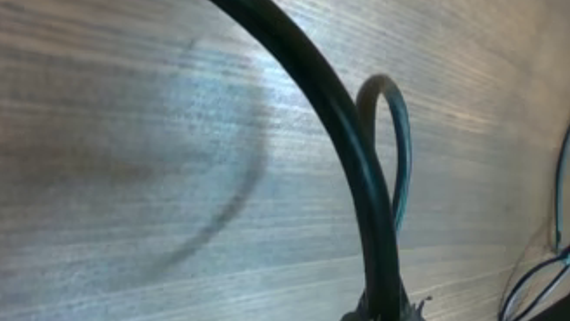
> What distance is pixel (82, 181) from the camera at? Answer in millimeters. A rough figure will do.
184 mm.
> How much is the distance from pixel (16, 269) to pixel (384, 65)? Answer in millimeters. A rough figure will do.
167 mm.
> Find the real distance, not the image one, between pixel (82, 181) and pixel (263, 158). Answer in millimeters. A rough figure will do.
71 mm.
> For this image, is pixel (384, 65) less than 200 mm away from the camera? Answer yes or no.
No.
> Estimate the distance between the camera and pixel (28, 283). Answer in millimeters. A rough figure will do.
185 mm.
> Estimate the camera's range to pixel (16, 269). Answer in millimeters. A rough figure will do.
181 mm.
